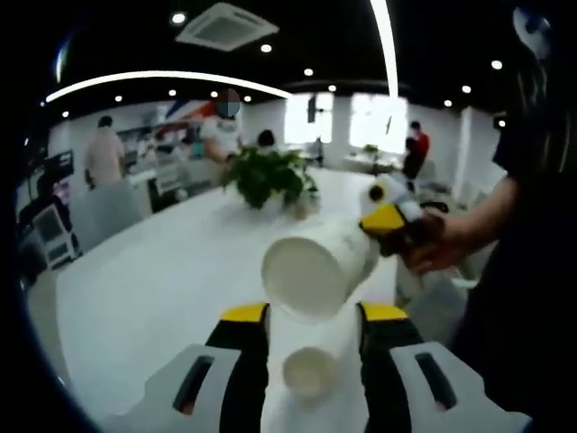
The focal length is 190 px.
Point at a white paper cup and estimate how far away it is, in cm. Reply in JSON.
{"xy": [315, 266], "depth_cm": 10.7}
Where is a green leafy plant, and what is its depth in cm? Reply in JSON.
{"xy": [261, 175], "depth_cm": 70.1}
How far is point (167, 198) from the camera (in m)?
2.214
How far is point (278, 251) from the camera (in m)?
0.115
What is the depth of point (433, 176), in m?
2.910
